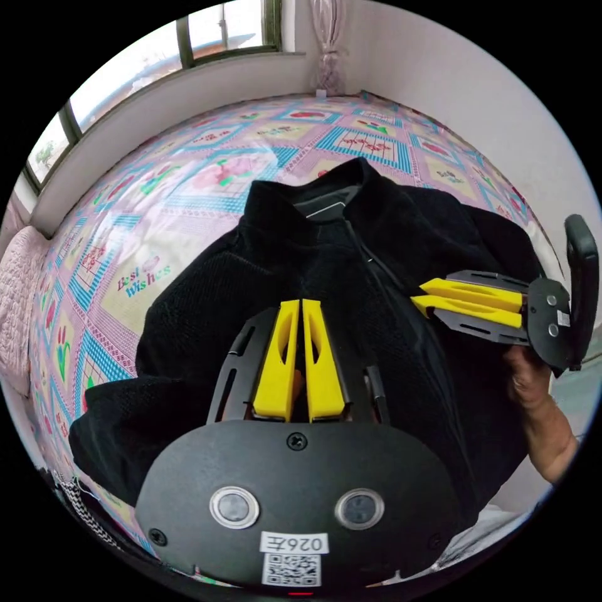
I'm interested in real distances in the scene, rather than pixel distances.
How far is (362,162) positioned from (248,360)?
9.64 inches

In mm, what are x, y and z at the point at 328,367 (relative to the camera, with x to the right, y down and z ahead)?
(11, 28, 78)

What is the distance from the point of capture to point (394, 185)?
6.87 inches

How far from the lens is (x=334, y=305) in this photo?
0.482 ft

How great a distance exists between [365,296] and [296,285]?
0.061m

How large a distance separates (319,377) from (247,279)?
0.104 m

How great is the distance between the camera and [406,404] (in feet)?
0.387

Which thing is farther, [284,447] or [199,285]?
[199,285]

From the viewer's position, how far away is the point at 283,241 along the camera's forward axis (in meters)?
0.160

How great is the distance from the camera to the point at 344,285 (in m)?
0.151

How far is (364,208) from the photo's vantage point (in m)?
0.171

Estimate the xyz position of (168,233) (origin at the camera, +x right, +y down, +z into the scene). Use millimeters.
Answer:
(-198, -106, 200)

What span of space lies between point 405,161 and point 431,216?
23.7 centimetres

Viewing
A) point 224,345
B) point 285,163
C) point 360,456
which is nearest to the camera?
point 360,456

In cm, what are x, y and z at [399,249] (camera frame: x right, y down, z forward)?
(10.1, -6.1, 16.7)

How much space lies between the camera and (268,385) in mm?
69

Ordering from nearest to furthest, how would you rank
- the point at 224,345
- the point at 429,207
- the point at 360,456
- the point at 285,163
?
the point at 360,456
the point at 224,345
the point at 429,207
the point at 285,163

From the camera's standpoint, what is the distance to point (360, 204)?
17.1cm

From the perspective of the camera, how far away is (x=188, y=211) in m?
0.214

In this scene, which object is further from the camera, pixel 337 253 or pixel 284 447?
pixel 337 253

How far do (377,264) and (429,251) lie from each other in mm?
70

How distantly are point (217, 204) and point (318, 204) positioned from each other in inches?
5.77
